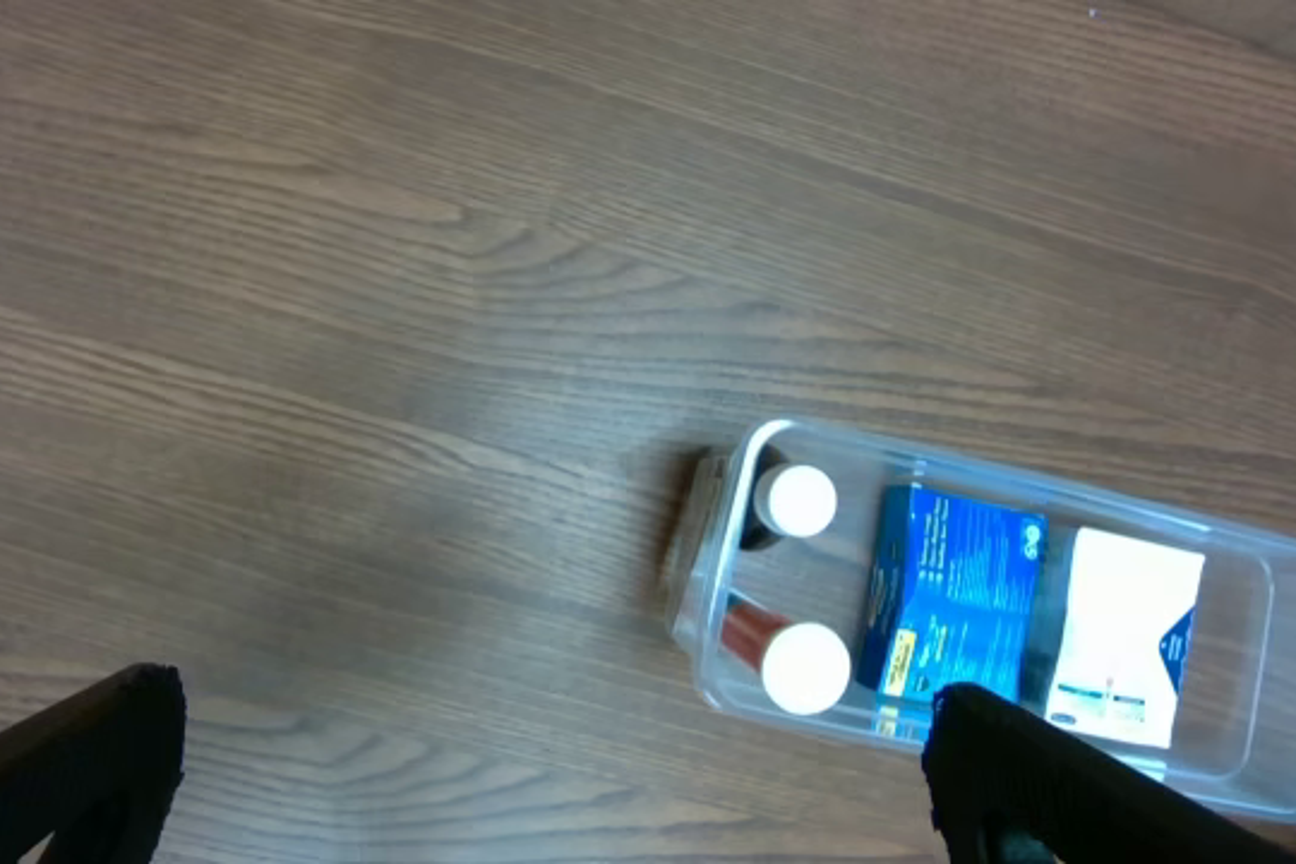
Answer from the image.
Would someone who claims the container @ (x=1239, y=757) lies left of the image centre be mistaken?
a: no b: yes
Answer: b
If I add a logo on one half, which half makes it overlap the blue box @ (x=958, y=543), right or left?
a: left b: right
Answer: b
